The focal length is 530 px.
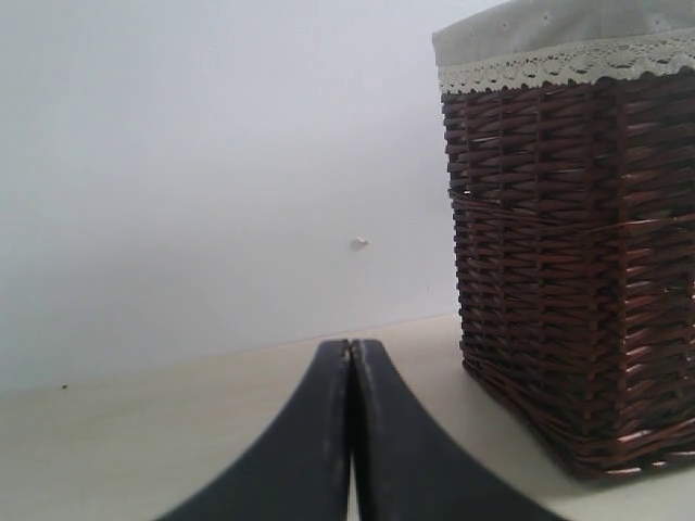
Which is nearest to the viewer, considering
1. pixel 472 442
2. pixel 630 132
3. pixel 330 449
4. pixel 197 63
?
pixel 330 449

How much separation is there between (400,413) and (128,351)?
668mm

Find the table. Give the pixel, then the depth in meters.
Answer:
(131, 435), 0.543 meters

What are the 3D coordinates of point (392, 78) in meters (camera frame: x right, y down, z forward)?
(0.058, -0.195, 0.663)

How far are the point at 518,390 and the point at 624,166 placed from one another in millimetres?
245

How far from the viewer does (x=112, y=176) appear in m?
0.628

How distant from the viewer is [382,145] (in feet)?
2.231

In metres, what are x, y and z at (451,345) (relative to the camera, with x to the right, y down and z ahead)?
(0.130, 0.135, 0.659)

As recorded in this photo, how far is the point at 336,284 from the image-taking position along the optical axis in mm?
712

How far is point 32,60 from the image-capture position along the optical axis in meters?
0.586

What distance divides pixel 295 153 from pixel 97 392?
370 mm

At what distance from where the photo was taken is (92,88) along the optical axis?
23.75 inches

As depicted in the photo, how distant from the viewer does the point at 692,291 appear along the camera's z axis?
14.59 inches

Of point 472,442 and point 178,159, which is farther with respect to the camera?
point 178,159

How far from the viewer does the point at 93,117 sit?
2.002 ft

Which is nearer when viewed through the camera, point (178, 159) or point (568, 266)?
point (568, 266)

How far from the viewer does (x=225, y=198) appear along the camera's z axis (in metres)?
0.658

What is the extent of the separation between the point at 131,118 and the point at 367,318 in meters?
0.387
